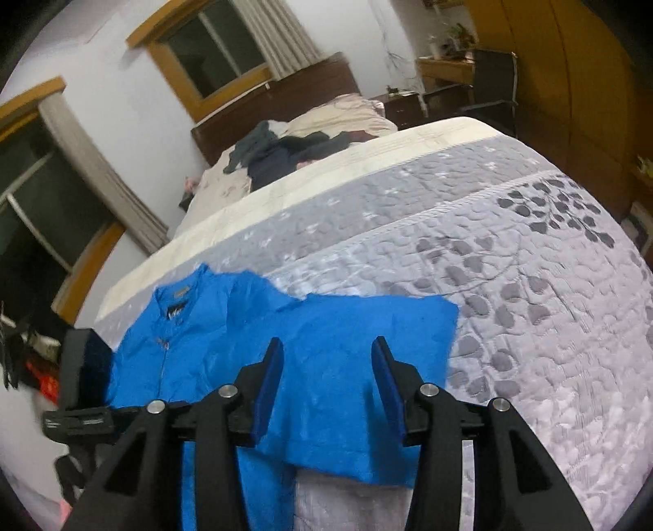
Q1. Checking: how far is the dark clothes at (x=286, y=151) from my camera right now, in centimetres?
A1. 66.8

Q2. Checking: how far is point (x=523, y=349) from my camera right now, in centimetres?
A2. 15.7

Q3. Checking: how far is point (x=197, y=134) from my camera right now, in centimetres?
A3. 214.0

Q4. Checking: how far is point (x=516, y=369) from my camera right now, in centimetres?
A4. 15.1

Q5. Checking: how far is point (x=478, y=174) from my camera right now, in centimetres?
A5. 29.8

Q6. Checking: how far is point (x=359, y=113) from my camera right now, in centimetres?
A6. 163.4

